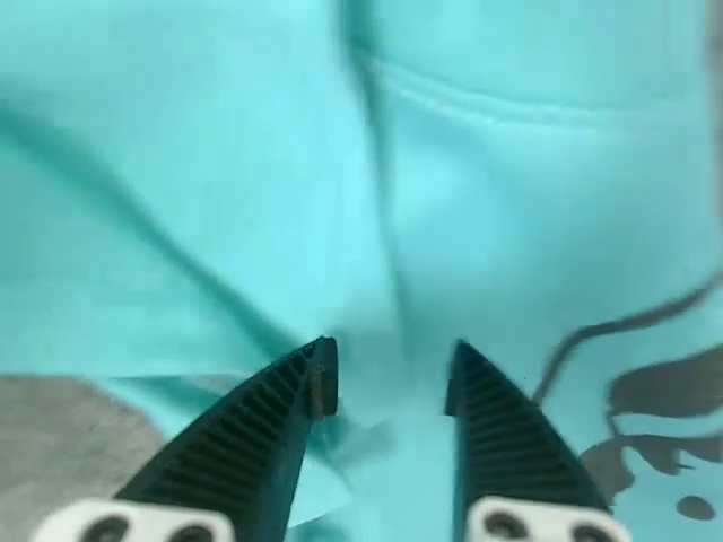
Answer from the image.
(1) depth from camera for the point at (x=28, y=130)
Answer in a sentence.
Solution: The camera sees the point at (x=28, y=130) at a depth of 11.1cm.
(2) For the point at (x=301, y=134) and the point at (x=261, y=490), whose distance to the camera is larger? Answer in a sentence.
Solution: Between the point at (x=301, y=134) and the point at (x=261, y=490), the more distant from the lens is the point at (x=301, y=134).
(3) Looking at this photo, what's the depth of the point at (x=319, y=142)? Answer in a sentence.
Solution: From the lens, the point at (x=319, y=142) is about 11.0cm away.
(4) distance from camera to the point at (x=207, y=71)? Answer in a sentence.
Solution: Measured from the camera, the point at (x=207, y=71) is 10.6cm away.
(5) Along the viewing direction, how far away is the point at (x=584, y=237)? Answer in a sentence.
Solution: The point at (x=584, y=237) has a depth from the camera of 11.8cm.
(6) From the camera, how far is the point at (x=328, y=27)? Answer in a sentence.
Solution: The distance from the camera to the point at (x=328, y=27) is 10.2cm.
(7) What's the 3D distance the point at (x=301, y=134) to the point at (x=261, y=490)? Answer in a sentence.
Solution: In the real scene, the point at (x=301, y=134) and the point at (x=261, y=490) are separated by 7.1cm, point to point.
